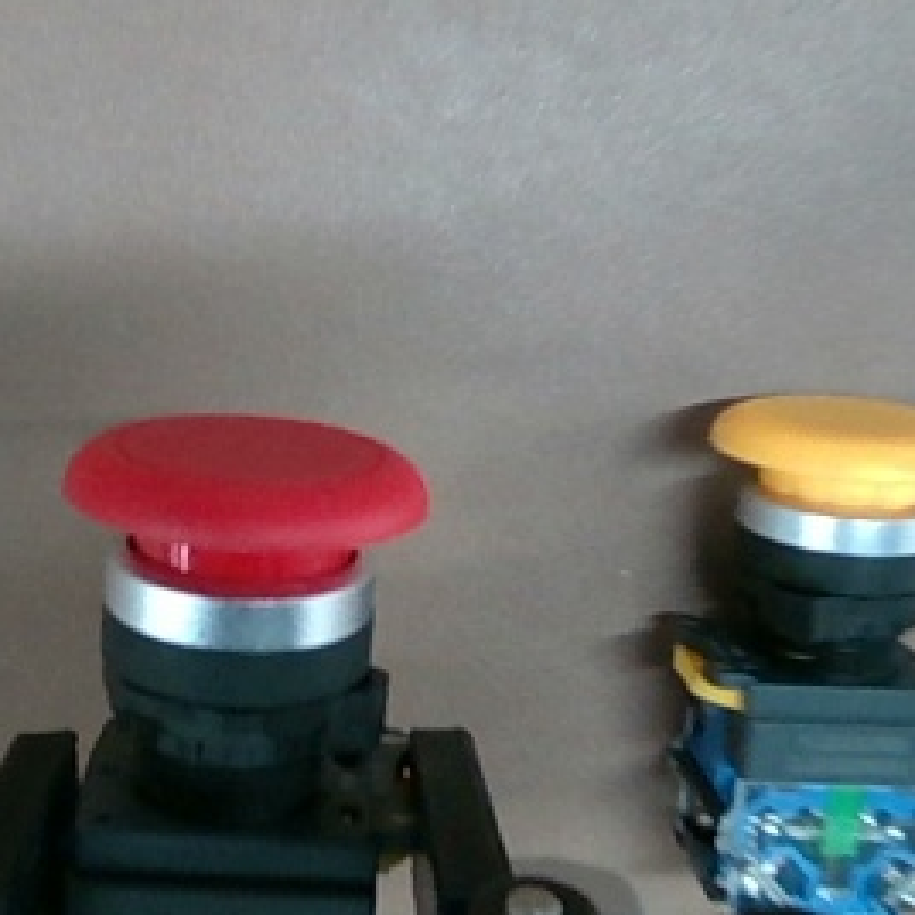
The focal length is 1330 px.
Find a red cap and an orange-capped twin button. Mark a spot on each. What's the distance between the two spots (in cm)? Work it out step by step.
Red cap: at (244, 486), depth: about 13.3 cm
Orange-capped twin button: at (841, 660), depth: about 19.4 cm
Gap across the image: about 9.0 cm
Depth gap = 19.4 - 13.3 = 6.1 cm
Total distance = sqrt(gap across the image^2 + depth gap^2) = sqrt(9.0^2 + 6.1^2) = 10.9 cm
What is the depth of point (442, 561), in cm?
21.5
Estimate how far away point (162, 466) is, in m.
0.138
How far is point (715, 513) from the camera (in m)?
0.216
